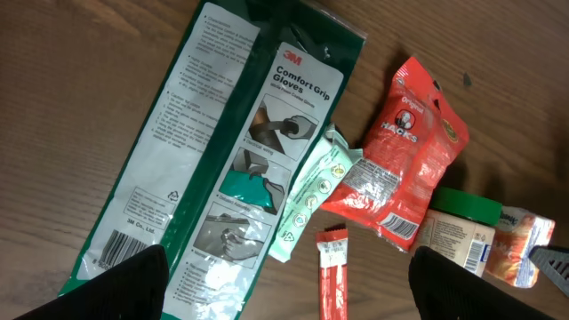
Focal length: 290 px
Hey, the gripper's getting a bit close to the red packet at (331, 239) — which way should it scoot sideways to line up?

Right.

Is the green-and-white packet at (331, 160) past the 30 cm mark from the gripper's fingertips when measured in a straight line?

No.

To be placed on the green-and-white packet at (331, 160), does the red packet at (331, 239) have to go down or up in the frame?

Up.

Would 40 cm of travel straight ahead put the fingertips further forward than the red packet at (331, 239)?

Yes.

